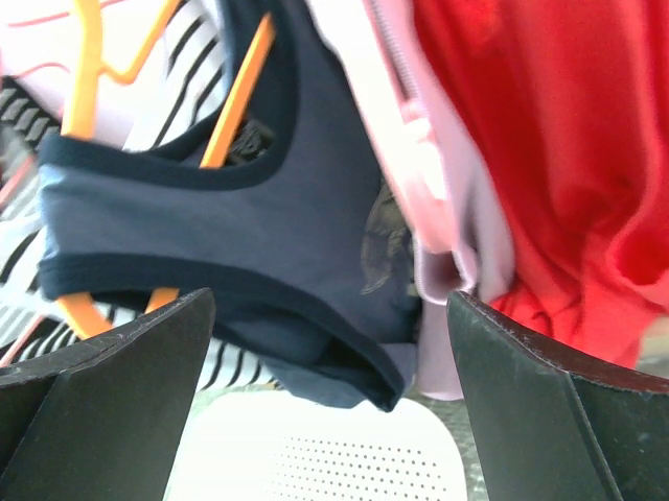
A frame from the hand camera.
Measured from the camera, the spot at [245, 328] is 27.6 centimeters away.
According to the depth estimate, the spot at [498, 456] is 10.0 centimeters from the camera.
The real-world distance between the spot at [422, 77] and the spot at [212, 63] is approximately 20.3 centimeters.
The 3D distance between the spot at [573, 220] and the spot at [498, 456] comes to 26.7 centimeters.
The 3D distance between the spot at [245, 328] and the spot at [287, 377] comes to 5.6 centimeters.
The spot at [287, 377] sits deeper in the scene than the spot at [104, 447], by 22.0 centimeters.
